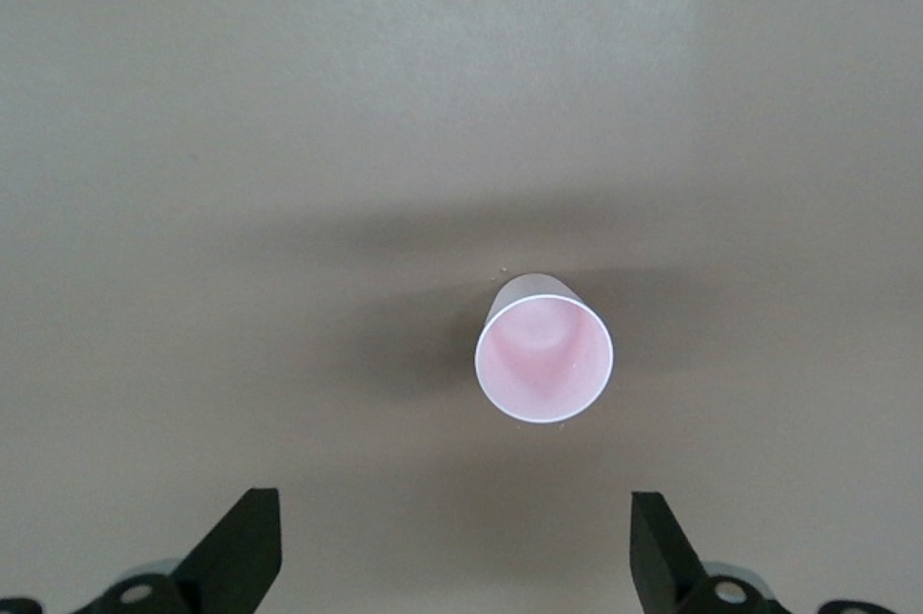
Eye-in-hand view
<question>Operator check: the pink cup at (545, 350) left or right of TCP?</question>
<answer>Right</answer>
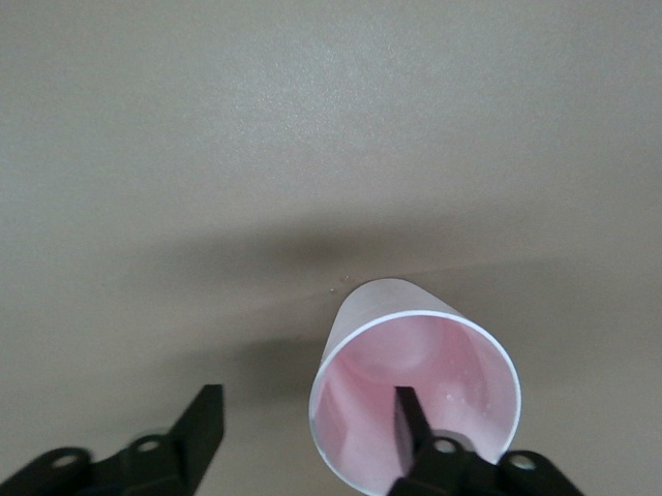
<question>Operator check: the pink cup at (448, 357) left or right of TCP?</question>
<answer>Right</answer>
